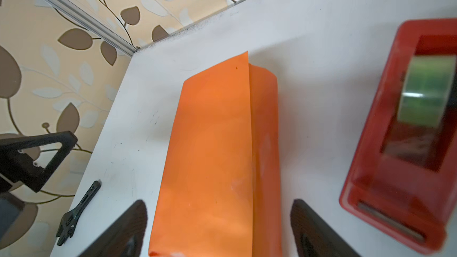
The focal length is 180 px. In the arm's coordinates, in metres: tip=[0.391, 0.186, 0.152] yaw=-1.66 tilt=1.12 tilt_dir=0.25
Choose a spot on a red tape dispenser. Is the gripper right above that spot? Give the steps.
Red tape dispenser: pixel (412, 132)
Where the gripper would land: (291, 215)
Offset right in the picture ≈ 0.109 m
Offset up in the picture ≈ 0.045 m
Picture right, in the arm's axes = (cos(yaw), sin(yaw)) = (cos(-1.66), sin(-1.66)) = (-0.089, -0.996)
Picture up, in the arm's axes = (-sin(yaw), cos(yaw)) = (0.996, -0.089)
Move = offset right × picture right + offset up × picture up = 0.109 × (-0.089, -0.996) + 0.045 × (0.996, -0.089) = (0.035, -0.113) m
New position = tip + move = (0.391, 0.186) + (0.035, -0.113) = (0.426, 0.073) m
Distance to move = √(0.035² + (-0.113)²) = 0.118 m
Lined up (within 0.02 m)? 0.118 ≥ 0.02, so no
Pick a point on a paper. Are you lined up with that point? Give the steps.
Paper: pixel (221, 159)
Where the gripper would land: (291, 215)
Offset right in the picture ≈ -0.041 m
Offset up in the picture ≈ 0.048 m
Picture right, in the arm's axes = (cos(yaw), sin(yaw)) = (cos(-1.66), sin(-1.66)) = (-0.089, -0.996)
Picture up, in the arm's axes = (-sin(yaw), cos(yaw)) = (0.996, -0.089)
Move = offset right × picture right + offset up × picture up = -0.041 × (-0.089, -0.996) + 0.048 × (0.996, -0.089) = (0.051, 0.037) m
New position = tip + move = (0.391, 0.186) + (0.051, 0.037) = (0.442, 0.223) m
Distance to move = √(0.051² + 0.037²) = 0.063 m
Lined up (within 0.02 m)? 0.063 ≥ 0.02, so no
